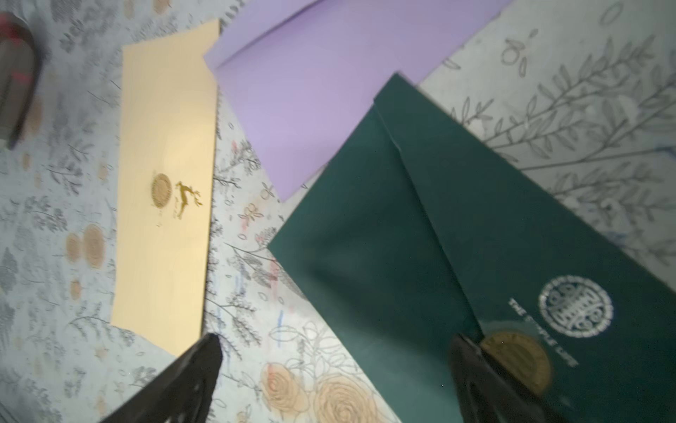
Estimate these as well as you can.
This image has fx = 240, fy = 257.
(1) If the round gold seal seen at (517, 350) were pushed directly away from the centre of the photo, which way would it move in the image, right or left?
(a) left (b) right
Solution: (b)
(2) Which side, right or left, should the arm veer to avoid clipping the round gold seal?
(a) right (b) left
Solution: (b)
(3) If the photo is revealed on screen with an upward wipe, which of the green envelope or the round gold seal shows up first?
(a) the round gold seal (b) the green envelope
Solution: (a)
